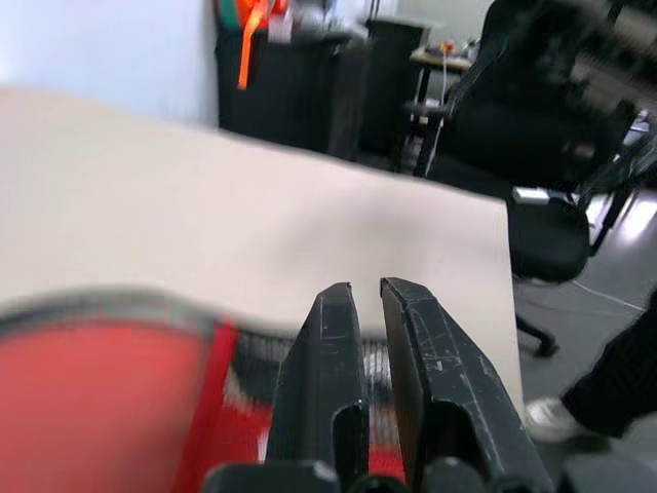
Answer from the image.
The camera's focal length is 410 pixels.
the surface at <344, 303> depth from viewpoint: 0.083 m.
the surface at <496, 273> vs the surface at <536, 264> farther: The surface at <536, 264>.
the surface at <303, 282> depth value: 0.311 m.
